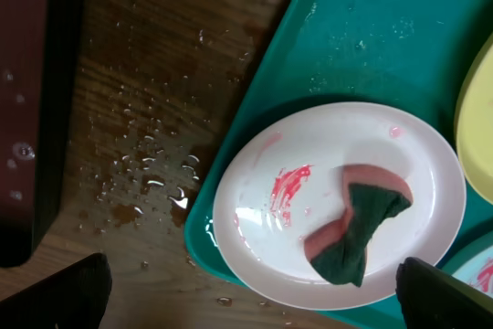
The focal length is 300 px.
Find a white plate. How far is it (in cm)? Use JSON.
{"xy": [340, 133], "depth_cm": 21.2}
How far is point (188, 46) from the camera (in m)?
0.19
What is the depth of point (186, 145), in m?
0.22
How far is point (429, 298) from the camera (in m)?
0.08
